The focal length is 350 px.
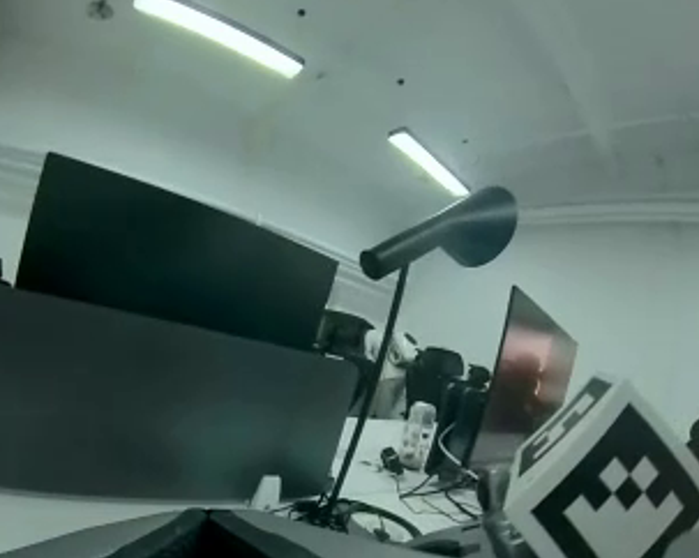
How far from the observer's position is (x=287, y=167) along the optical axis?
156.11 inches

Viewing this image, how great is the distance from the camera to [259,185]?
3725mm

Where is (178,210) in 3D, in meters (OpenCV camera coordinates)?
(-0.271, -0.122, 0.528)

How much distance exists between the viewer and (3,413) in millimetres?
223

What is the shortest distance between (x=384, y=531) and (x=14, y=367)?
59.6 cm

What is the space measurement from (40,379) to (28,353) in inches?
1.26

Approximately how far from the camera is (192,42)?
269.9 cm

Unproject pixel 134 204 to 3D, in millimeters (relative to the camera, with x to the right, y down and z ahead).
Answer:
(-322, -131, 474)

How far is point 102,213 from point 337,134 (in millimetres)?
3864

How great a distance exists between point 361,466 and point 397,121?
363.8 cm

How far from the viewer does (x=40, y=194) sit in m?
0.37

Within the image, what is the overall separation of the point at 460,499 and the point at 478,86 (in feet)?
11.28

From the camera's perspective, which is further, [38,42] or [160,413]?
[38,42]

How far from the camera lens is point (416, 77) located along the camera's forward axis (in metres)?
3.19

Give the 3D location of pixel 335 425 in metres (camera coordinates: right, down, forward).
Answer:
(-0.012, 0.239, 0.557)

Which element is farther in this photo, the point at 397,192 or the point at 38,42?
the point at 397,192

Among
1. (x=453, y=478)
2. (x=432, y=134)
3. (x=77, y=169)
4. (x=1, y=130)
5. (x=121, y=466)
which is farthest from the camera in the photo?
(x=432, y=134)

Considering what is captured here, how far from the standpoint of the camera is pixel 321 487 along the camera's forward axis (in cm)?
54.5

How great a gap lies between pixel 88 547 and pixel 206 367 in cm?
37.1

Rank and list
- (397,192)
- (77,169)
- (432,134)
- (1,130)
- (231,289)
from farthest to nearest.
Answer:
(397,192)
(432,134)
(1,130)
(231,289)
(77,169)

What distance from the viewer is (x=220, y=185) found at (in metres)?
3.42

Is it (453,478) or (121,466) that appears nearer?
(121,466)

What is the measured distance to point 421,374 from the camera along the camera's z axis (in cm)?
239.0
